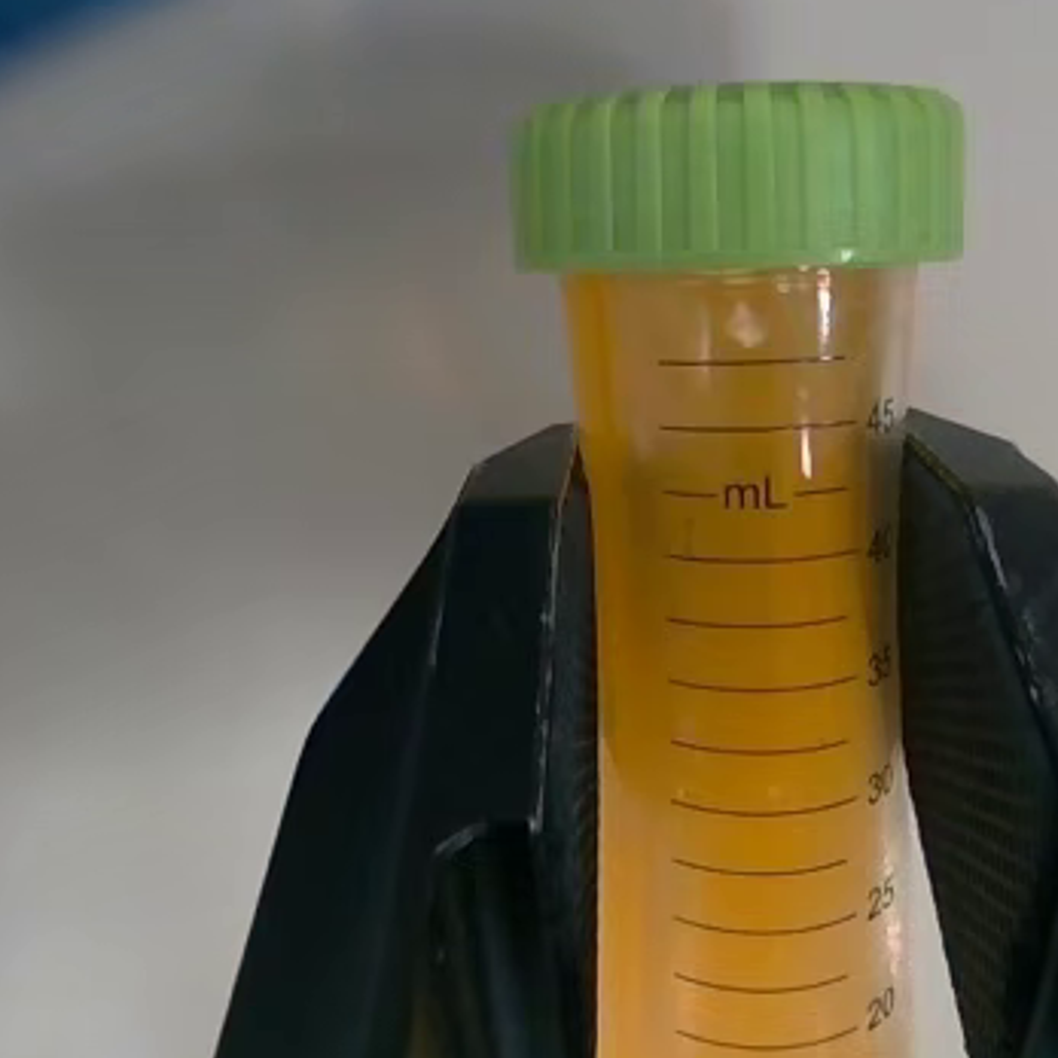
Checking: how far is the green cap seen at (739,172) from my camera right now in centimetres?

7.9

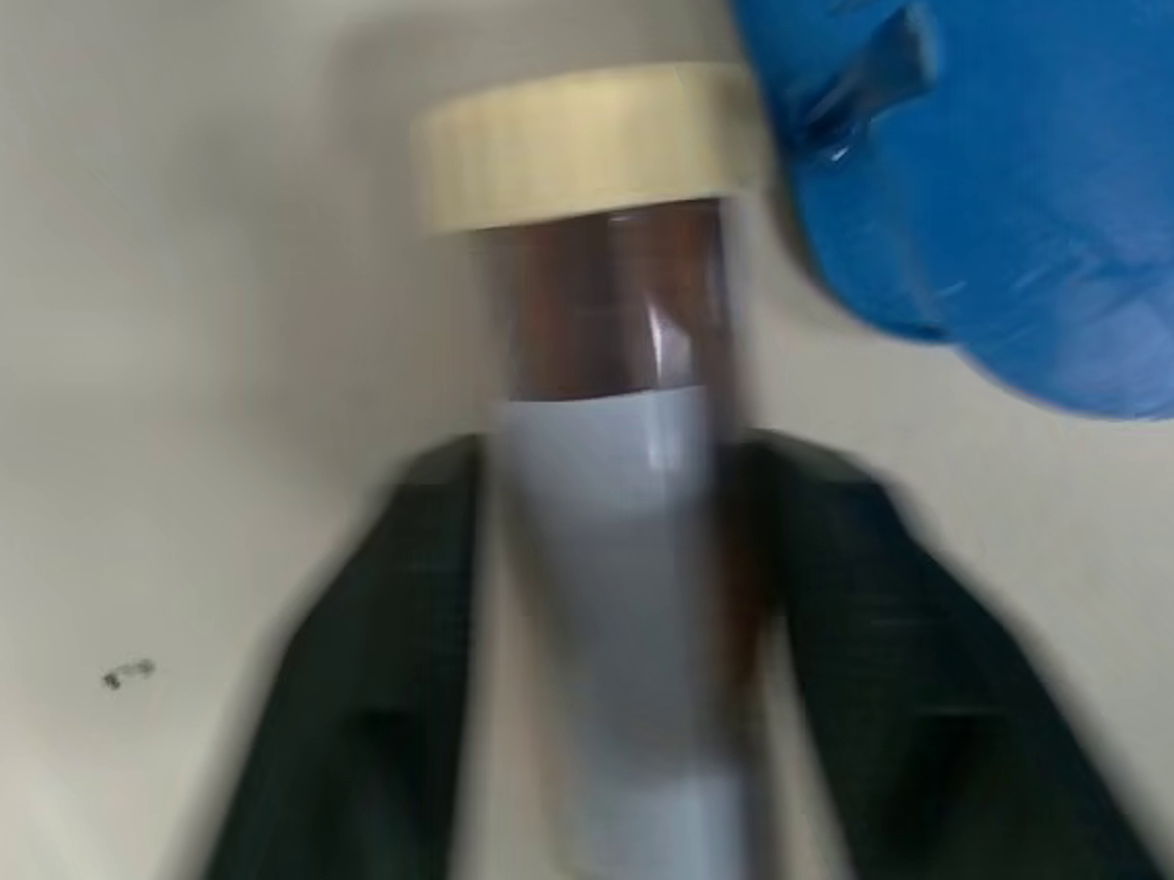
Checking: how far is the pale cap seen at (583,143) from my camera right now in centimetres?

7.6

